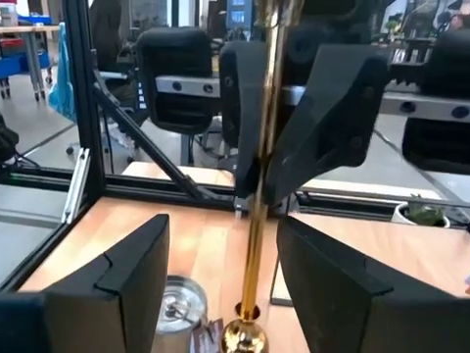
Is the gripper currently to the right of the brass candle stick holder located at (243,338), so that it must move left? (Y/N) N.
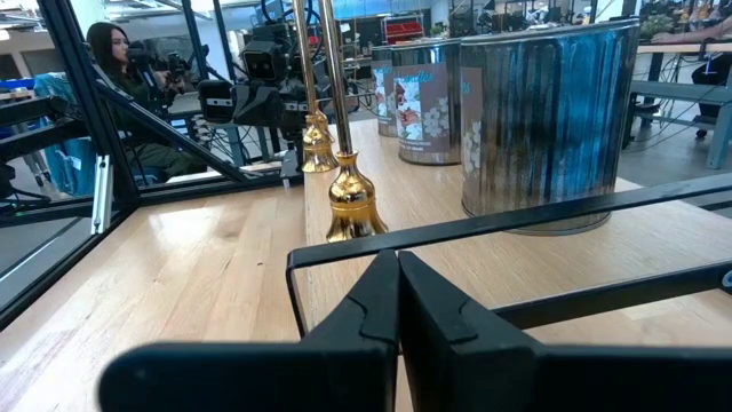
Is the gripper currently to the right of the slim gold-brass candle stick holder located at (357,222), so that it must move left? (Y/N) Y.
